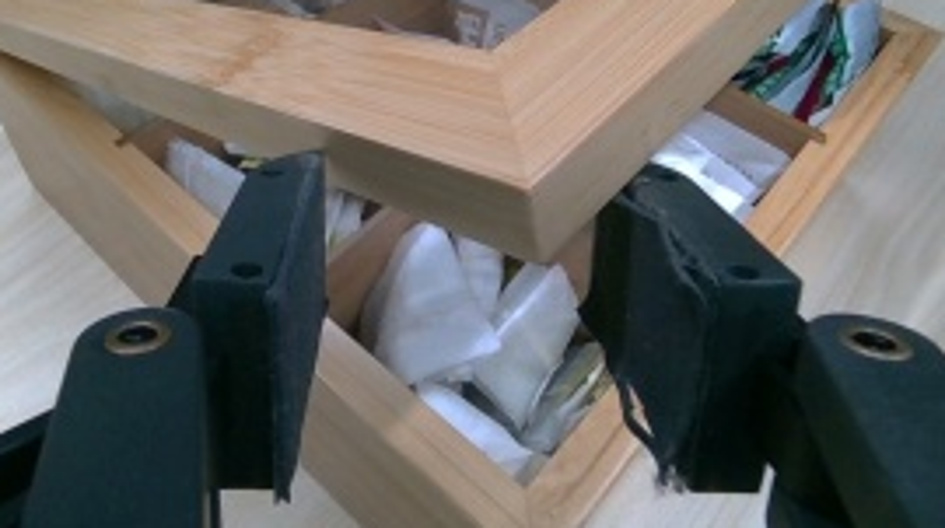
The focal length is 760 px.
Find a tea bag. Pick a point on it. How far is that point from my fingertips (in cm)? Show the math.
Where the fingertips would meet: at (463, 228), depth ~ 11.4 cm
Tea bag: at (428, 326), depth ~ 18.7 cm
Ahead = object depth - fingertip depth = 18.7 - 11.4 = 7.3 cm
Right of the fingertips ~ -0.2 cm
Down from the fingertips ~ 2.9 cm
Straight-line distance = sqrt(ahead**2 + right**2 + down**2) = sqrt(7.3**2 + (-0.2)**2 + 2.9**2) = 7.9 cm
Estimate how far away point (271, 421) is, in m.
0.076
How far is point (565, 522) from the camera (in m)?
0.146
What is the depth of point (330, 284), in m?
0.192
